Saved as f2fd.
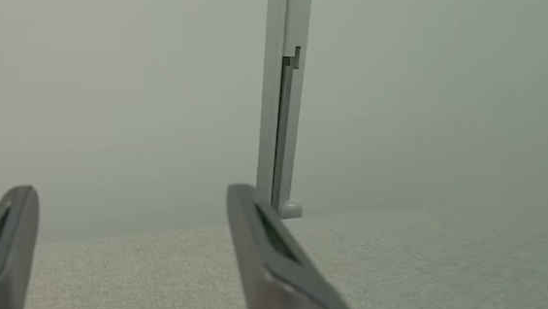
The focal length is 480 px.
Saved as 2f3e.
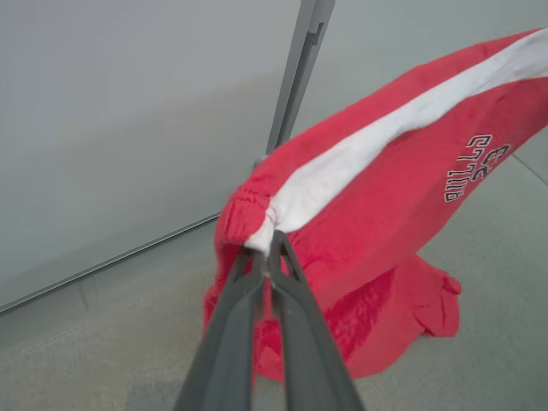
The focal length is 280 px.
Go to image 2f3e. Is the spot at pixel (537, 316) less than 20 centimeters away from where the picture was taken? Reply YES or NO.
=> NO
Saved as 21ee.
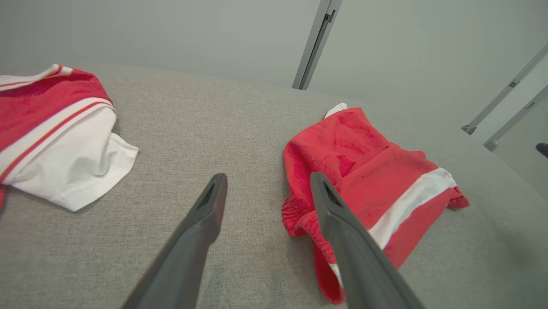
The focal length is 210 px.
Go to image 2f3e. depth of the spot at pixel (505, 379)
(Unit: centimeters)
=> roughly 33.0 centimeters
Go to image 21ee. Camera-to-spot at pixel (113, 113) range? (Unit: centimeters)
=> roughly 22.0 centimeters
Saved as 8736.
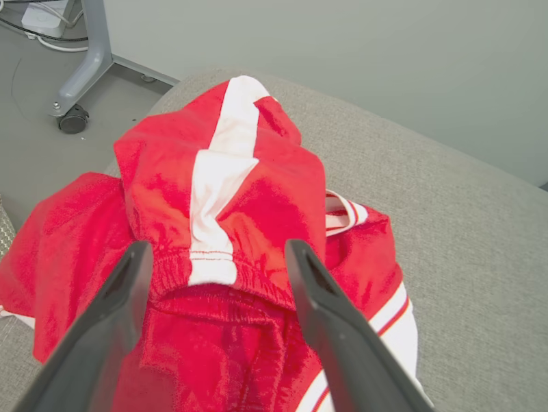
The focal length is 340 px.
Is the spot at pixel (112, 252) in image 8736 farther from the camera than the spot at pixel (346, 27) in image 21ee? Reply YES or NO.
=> NO
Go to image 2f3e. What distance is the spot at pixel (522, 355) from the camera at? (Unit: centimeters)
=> roughly 35.3 centimeters
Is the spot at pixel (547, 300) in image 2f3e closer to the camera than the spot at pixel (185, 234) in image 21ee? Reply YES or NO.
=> NO
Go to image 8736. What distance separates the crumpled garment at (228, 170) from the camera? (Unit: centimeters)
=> roughly 17.0 centimeters
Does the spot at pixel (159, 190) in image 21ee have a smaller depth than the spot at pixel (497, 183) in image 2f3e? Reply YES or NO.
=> YES
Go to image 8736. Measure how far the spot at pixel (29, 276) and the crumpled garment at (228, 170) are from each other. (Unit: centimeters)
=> roughly 15.3 centimeters
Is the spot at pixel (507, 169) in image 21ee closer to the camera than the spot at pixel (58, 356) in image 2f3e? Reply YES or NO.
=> NO
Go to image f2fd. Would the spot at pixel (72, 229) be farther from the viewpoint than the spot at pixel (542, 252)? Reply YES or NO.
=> YES
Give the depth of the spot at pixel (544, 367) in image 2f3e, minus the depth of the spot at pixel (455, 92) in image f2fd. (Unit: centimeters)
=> -54.6 centimeters
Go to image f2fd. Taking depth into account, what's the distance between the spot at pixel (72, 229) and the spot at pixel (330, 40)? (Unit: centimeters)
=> roughly 49.3 centimeters
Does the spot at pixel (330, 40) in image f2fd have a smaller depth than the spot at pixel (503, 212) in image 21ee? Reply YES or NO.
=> NO
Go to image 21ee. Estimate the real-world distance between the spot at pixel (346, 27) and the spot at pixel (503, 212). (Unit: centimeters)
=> roughly 62.9 centimeters
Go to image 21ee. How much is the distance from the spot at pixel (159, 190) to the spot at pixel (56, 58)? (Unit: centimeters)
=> roughly 66.7 centimeters
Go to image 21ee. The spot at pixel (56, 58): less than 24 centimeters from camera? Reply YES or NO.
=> NO
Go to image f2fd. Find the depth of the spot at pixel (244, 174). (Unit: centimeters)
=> roughly 78.8 centimeters
